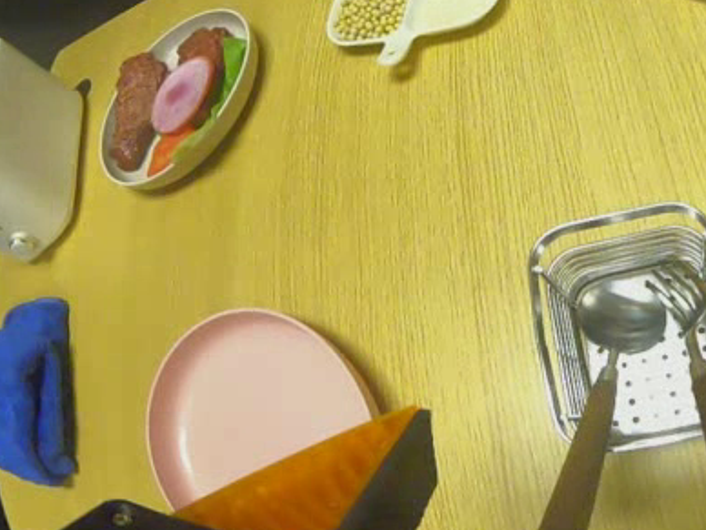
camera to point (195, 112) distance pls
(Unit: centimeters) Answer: 51.4 cm
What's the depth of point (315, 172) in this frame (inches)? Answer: 17.6 in
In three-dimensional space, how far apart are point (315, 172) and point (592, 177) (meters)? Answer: 0.208 m
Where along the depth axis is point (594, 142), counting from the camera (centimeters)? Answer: 33.5 cm
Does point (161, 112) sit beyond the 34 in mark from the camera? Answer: no
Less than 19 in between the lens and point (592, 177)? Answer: yes
